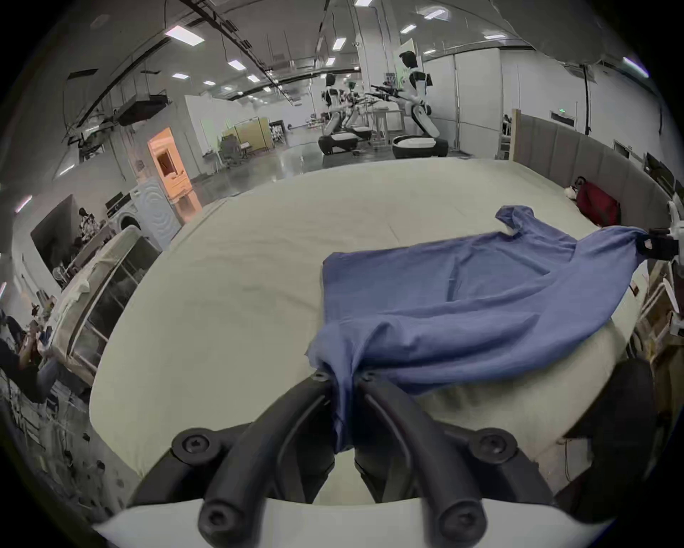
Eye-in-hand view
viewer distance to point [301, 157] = 3.853 m
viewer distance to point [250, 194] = 0.854 m
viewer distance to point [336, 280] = 0.344 m
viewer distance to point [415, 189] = 0.600 m
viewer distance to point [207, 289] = 0.397 m
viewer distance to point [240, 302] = 0.350 m
